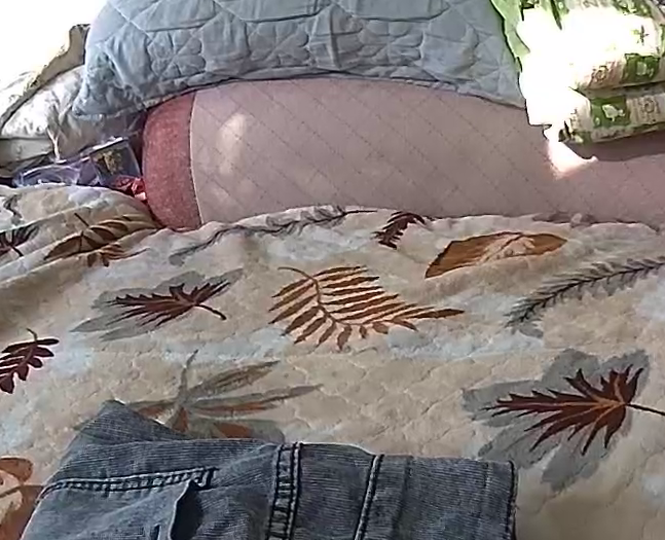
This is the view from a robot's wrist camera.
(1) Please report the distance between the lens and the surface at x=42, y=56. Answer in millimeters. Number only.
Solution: 928
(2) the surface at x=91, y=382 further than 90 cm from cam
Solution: No.
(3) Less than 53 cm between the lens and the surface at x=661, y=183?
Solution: No.
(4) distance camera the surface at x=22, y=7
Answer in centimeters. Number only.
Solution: 106.2
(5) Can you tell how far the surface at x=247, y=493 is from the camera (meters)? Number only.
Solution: 0.273
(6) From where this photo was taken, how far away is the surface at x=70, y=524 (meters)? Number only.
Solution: 0.276
